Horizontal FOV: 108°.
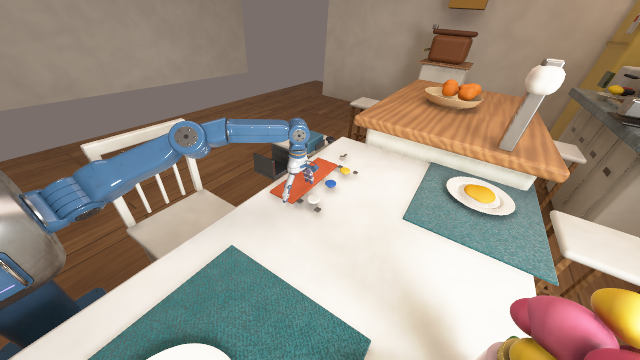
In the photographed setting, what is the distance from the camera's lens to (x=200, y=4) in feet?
16.067

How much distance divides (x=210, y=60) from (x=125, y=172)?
598.5cm

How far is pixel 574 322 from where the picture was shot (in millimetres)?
297

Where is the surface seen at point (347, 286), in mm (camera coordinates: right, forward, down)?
(75, 634, 289)

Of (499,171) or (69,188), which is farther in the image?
(499,171)

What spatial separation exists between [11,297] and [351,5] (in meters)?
4.932

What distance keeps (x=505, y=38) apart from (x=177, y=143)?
4.279 m

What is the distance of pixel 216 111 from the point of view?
12.524 feet

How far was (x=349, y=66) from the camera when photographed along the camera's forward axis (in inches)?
177.29

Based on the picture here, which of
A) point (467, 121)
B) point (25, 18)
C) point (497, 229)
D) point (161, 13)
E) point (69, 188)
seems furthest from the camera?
point (161, 13)

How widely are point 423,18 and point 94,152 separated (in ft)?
14.167

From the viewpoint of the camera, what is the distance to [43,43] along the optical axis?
3365mm

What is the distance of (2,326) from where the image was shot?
0.697 m

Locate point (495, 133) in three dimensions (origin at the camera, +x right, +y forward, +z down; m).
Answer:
(0.898, 1.196, -0.238)

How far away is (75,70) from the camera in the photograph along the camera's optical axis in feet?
12.220

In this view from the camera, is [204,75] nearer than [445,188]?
No

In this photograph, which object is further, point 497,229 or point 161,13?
point 161,13

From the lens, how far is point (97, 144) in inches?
35.31

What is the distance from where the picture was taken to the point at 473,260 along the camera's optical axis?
735mm

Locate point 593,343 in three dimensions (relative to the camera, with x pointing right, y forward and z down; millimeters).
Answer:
(332, 284, 198)

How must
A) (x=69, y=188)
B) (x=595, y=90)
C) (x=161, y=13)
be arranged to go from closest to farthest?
1. (x=69, y=188)
2. (x=595, y=90)
3. (x=161, y=13)

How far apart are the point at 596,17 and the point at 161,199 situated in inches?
198.46

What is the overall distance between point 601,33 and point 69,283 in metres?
5.459
